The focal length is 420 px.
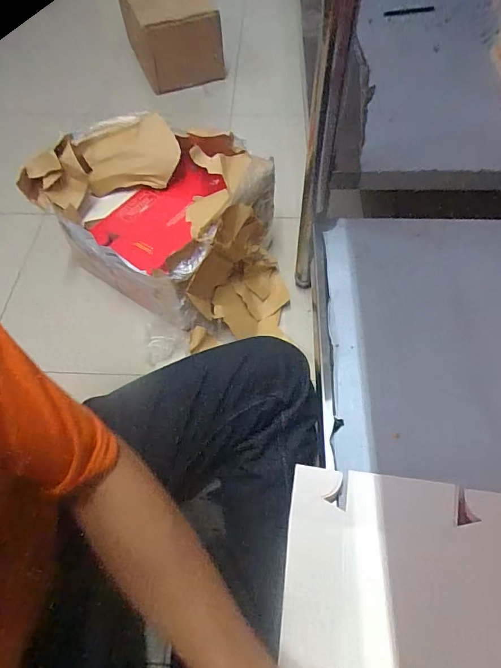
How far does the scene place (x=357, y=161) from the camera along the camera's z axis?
722mm

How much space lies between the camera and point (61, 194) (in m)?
0.709

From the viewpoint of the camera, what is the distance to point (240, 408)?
0.527 m

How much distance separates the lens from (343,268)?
61.9cm

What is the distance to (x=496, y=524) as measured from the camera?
1.360ft

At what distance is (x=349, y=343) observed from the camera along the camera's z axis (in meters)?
0.550

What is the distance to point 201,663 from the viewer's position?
1.028ft

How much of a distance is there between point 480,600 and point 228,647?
24.9cm

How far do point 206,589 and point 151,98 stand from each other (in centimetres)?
120.9

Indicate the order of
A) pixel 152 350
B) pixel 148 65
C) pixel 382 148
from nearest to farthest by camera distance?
pixel 152 350, pixel 148 65, pixel 382 148

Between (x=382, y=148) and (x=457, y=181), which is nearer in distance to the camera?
(x=457, y=181)

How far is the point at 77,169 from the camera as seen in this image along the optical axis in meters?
0.713

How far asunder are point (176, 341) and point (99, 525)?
0.406 meters

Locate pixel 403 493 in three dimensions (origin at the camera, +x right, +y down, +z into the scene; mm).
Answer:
(159, 165, 430)

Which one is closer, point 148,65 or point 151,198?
point 151,198

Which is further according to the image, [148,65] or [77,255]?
[148,65]

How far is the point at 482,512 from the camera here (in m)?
0.417

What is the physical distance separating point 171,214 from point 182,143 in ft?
0.414

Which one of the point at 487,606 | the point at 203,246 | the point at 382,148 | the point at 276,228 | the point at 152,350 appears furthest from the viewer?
the point at 382,148

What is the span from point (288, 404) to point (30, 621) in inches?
12.66

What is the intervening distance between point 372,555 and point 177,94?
3.813 ft

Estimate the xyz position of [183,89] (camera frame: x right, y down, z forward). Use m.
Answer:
(-0.182, -0.666, 1.130)

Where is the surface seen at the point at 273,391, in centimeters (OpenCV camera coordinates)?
(2.9, 7.3, 52.1)
